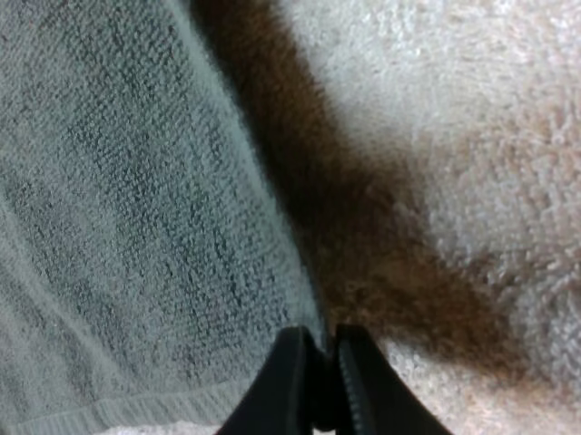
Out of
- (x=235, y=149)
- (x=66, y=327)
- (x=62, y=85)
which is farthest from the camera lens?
(x=66, y=327)

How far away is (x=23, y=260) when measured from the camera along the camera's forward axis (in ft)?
0.682

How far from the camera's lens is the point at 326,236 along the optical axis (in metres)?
0.115

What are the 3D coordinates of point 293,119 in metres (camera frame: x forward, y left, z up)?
(0.125, 0.001, 0.024)

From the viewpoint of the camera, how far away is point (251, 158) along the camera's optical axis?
121 mm

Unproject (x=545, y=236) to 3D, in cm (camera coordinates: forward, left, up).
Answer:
(10.2, -4.6, -0.2)

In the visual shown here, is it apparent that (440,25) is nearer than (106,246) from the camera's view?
Yes

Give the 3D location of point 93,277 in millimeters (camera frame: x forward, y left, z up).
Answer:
(183, 67, -17)

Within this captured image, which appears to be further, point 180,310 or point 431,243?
point 180,310

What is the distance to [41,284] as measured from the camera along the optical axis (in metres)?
0.207

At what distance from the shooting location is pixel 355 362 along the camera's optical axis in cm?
7.8

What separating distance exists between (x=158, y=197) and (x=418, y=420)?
10.0 centimetres

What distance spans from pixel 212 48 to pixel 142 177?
0.045m

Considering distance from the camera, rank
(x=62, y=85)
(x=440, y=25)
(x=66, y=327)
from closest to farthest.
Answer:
(x=440, y=25) → (x=62, y=85) → (x=66, y=327)

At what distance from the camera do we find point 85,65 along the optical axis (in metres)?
0.146

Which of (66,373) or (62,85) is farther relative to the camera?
(66,373)

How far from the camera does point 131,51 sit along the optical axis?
132mm

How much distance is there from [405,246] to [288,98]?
0.042 meters

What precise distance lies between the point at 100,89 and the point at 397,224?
0.087 meters

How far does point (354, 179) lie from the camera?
0.395 ft

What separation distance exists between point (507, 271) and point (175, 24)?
0.087m

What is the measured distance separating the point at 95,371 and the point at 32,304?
0.127ft

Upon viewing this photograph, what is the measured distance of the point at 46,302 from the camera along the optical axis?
210 mm
